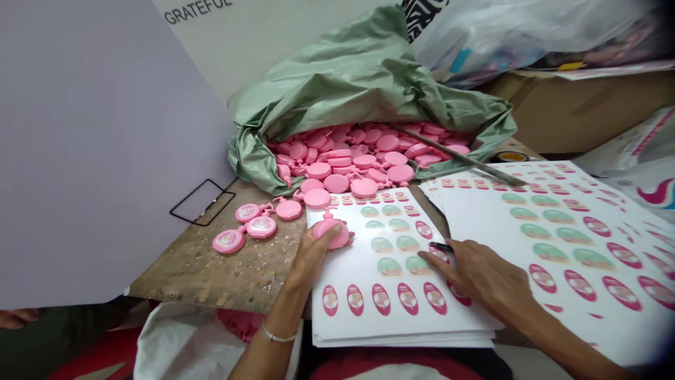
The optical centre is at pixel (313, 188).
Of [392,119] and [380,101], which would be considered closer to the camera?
[380,101]

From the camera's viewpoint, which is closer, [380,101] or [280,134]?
[380,101]

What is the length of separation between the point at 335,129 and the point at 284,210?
420mm

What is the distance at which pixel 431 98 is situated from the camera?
0.428 m

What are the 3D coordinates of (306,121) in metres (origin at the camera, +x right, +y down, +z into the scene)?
(-0.019, -0.233, 0.428)

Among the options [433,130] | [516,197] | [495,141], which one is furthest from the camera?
[433,130]

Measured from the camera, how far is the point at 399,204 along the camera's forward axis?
1.257ft

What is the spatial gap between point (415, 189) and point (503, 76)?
0.672 metres

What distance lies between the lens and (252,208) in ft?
1.435

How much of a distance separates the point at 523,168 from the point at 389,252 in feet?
1.521

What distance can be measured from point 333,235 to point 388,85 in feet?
1.535

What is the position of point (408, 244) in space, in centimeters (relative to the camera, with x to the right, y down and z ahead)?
(18.1, 14.0, 31.4)

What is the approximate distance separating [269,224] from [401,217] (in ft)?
0.971

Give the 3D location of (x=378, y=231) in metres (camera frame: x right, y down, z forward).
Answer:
(0.135, 0.117, 0.339)

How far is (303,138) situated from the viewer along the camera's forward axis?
56.4 centimetres

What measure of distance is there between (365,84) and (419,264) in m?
0.507

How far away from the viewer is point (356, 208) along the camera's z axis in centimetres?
39.1

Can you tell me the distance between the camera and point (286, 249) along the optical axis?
36.4 centimetres

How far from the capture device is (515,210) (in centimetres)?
33.6

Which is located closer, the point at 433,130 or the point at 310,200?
the point at 310,200

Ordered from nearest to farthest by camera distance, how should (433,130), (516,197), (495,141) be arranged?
(516,197) → (495,141) → (433,130)

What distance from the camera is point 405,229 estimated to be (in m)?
0.334

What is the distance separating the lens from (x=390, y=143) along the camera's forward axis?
516 millimetres
